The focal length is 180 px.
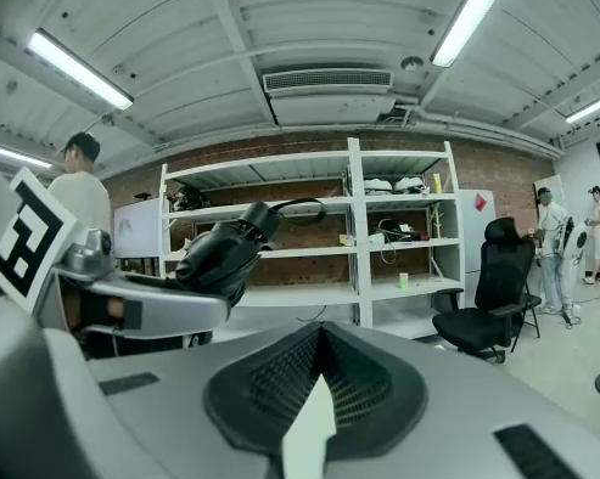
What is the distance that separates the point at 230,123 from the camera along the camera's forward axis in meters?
2.350

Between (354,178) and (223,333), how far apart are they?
6.953 feet

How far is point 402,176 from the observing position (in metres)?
1.920

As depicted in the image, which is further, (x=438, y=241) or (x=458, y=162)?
(x=458, y=162)

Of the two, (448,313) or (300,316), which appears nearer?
(448,313)

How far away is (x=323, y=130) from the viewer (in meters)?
2.115

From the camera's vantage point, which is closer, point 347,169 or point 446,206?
point 446,206

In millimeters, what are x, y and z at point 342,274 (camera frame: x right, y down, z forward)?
(480, 400, 2042)

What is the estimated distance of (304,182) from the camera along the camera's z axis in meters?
2.112

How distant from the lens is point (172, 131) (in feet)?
7.698

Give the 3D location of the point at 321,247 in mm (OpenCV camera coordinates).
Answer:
(248, 91, 2091)

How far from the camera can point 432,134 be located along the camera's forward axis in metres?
1.916

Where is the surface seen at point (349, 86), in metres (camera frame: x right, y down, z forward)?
(0.439, -1.490, 1.431)

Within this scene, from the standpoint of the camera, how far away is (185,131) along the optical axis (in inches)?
94.68

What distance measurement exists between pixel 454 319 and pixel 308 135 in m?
2.431

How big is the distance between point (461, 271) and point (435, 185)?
0.860 metres

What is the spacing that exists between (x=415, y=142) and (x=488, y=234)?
1.592m

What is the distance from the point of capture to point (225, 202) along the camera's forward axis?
223.7cm

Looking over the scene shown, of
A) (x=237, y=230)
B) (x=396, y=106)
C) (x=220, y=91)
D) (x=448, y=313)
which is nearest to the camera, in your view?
(x=237, y=230)

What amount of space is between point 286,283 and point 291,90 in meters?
2.058

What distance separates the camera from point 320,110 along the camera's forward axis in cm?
174.7

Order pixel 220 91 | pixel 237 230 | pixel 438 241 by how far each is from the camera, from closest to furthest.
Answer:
pixel 237 230
pixel 438 241
pixel 220 91

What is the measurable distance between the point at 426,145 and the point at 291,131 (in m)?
1.786
